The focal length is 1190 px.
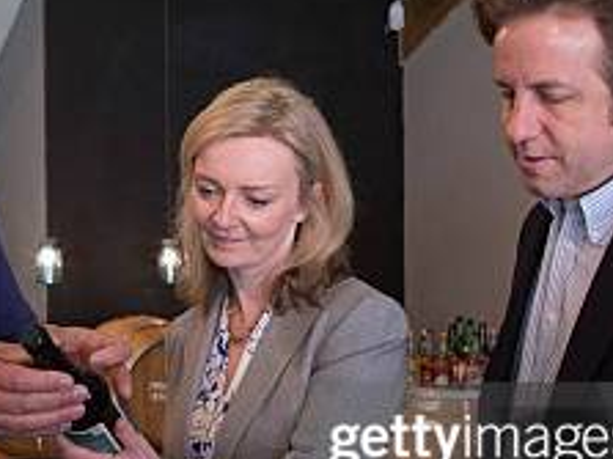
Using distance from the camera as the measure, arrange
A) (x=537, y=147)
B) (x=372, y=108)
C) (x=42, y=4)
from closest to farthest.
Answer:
(x=537, y=147)
(x=42, y=4)
(x=372, y=108)

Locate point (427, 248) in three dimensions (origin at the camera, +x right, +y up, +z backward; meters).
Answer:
(0.62, -0.10, -6.32)

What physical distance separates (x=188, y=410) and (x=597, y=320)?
681 mm

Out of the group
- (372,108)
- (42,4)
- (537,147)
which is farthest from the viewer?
(372,108)

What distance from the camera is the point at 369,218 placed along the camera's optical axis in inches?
252

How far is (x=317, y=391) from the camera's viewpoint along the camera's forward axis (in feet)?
5.77

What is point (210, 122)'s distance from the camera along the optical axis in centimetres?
190

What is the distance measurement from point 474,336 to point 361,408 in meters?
3.77

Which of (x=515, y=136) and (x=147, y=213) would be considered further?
(x=147, y=213)

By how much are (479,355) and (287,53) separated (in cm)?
179

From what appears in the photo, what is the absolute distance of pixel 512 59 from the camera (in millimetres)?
1673

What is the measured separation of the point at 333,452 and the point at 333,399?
0.08 m

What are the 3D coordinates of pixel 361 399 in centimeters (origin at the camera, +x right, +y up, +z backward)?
(8, -25, -175)

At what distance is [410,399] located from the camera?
4.89 metres

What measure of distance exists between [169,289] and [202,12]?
4.39 feet

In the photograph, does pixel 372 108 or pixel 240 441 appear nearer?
pixel 240 441

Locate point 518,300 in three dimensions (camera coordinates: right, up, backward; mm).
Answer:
(320, -111, -1881)

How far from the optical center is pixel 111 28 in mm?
5501

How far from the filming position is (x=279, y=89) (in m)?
1.92

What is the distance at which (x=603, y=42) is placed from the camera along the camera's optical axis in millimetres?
1645

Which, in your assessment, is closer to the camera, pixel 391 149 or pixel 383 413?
pixel 383 413

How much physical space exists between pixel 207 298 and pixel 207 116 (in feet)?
1.05

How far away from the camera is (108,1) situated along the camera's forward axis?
5497 millimetres
